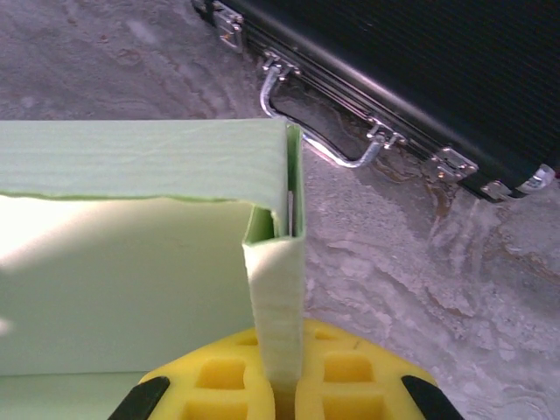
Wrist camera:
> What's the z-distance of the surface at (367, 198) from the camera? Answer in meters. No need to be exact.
Depth: 0.27 meters.
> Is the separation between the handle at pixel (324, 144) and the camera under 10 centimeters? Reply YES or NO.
NO
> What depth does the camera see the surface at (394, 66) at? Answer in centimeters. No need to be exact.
Approximately 22 centimeters.
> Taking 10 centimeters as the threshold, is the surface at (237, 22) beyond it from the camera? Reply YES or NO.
YES
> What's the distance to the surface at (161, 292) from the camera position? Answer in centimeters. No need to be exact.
Looks like 11 centimeters.
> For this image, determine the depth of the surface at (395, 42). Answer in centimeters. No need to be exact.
23 centimeters.
